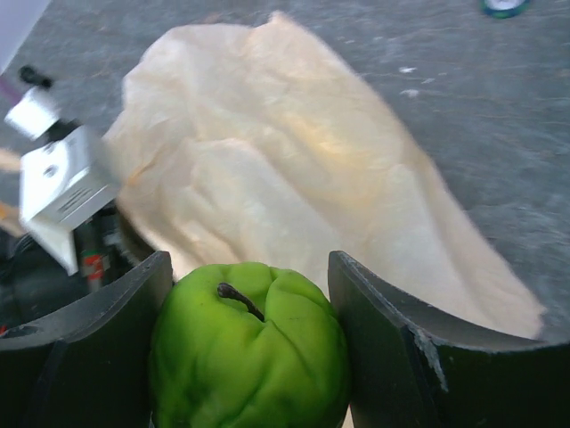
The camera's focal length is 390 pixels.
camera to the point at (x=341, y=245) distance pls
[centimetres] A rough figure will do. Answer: approx. 23 cm
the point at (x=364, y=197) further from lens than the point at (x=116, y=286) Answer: yes
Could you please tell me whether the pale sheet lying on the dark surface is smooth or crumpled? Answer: The pale sheet is crumpled.
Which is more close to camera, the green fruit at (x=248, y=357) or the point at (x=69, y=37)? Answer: the green fruit at (x=248, y=357)
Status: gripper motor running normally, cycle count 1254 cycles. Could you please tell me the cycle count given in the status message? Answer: The reported cycle count is 1254 cycles.
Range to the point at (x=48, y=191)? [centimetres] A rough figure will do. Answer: approx. 18 cm
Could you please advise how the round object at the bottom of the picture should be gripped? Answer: Gently but securely
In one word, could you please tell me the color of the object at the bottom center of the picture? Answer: Green
